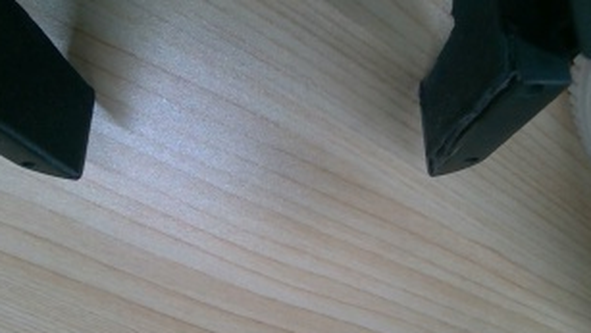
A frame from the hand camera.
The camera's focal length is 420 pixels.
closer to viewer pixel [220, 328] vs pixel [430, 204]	pixel [430, 204]
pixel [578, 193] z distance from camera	4.7 inches
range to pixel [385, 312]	5.5 inches
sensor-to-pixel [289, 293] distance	5.3 inches
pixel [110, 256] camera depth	5.1 inches
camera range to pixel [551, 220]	4.9 inches
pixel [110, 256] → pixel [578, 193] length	5.5 inches
